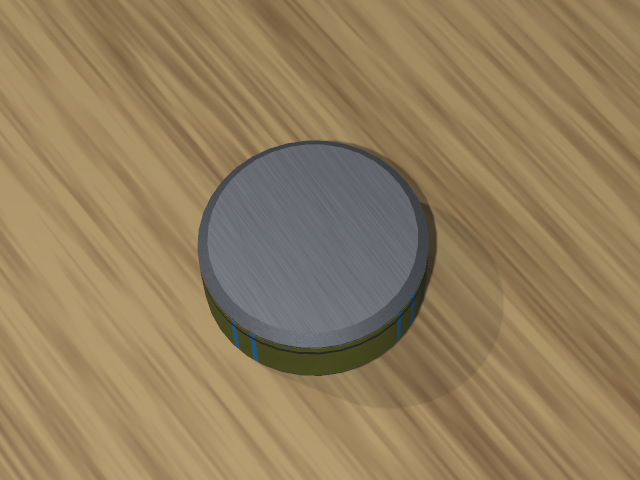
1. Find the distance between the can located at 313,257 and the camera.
60.1 centimeters.
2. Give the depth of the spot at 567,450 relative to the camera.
60.2 centimeters.
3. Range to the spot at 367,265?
59.9 centimeters.
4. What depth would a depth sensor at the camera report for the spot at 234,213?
60.9 centimeters.
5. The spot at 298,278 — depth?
59.7 centimeters.
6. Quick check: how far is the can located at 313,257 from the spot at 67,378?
10.4 centimeters.
